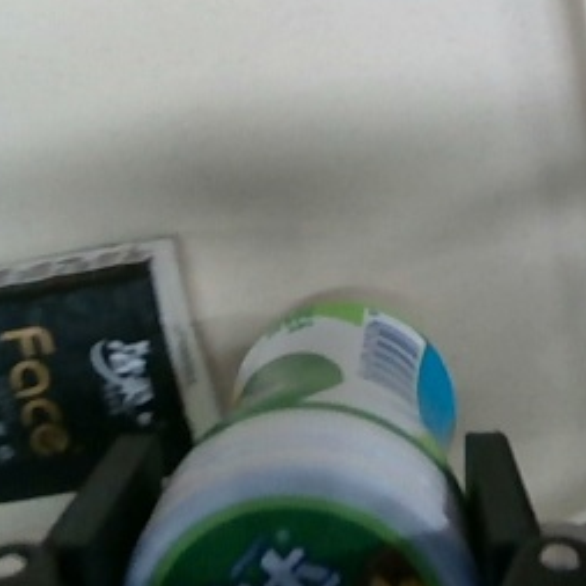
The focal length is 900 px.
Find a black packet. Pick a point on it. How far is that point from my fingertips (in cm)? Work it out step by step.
Where the fingertips would meet: pixel (317, 468), depth ≈ 15.5 cm
Black packet: pixel (10, 369), depth ≈ 20.5 cm
Ahead = object depth - fingertip depth = 20.5 - 15.5 = 5.0 cm
Right of the fingertips ≈ -7.4 cm
Down from the fingertips ≈ -0.5 cm
Straight-line distance = sqrt(ahead^2 + right^2 + down^2) = sqrt(5.0^2 + (-7.4)^2 + (-0.5)^2) = 8.9 cm
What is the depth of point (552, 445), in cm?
23.2
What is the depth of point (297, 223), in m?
0.22
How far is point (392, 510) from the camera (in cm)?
12.5
